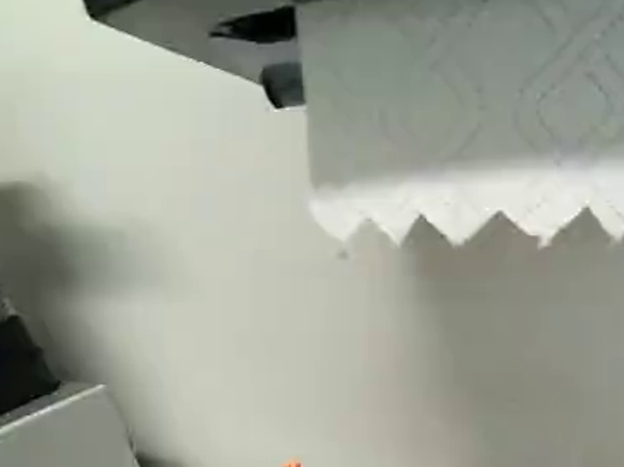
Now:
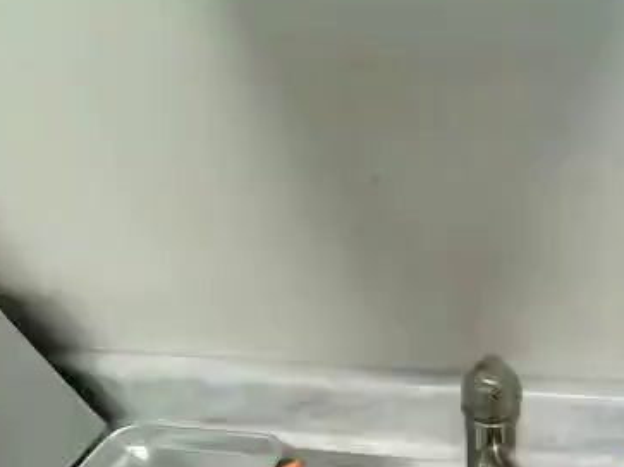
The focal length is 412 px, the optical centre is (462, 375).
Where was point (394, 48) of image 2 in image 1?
[554, 311]
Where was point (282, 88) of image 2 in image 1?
[450, 331]
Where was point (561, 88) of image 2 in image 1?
out of view
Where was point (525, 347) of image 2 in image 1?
out of view
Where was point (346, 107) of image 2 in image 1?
[502, 348]
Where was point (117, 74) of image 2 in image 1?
[315, 311]
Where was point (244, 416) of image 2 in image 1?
out of view
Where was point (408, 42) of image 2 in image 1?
[567, 307]
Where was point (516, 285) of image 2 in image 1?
out of view
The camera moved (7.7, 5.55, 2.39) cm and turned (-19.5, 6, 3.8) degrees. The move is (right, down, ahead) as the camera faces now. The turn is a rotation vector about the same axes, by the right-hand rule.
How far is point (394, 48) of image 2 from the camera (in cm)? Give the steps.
Same point in image 1: (554, 311)
Lens distortion: small
Without the rotation = (554, 311) rotated by (19.5, -6, -3.8) degrees = (508, 150)
Shift in x = 508 − 394 = 114 px
Pixels from centre = 508 − 462 = 46 px
Depth = (focal length × move right − pixels from centre × move ahead) ÷ shift = (412 × 7.7 − 46 × 2.39) ÷ 114 = (3172.4 − 109.94) ÷ 114 = 3062.46 ÷ 114 = 26.9 cm
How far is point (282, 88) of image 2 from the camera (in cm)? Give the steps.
Same point in image 1: (450, 331)
Lens distortion: small
Without the rotation = (450, 331) rotated by (19.5, -6, -3.8) degrees = (394, 179)
Shift in x = 394 − 282 = 112 px
Pixels from centre = 394 − 462 = -68 px
Depth = (focal length × move right − pixels from centre × move ahead) ÷ shift = (412 × 7.7 − (-68) × 2.39) ÷ 112 = (3172.4 − (-162.52)) ÷ 112 = 3334.92 ÷ 112 = 29.8 cm
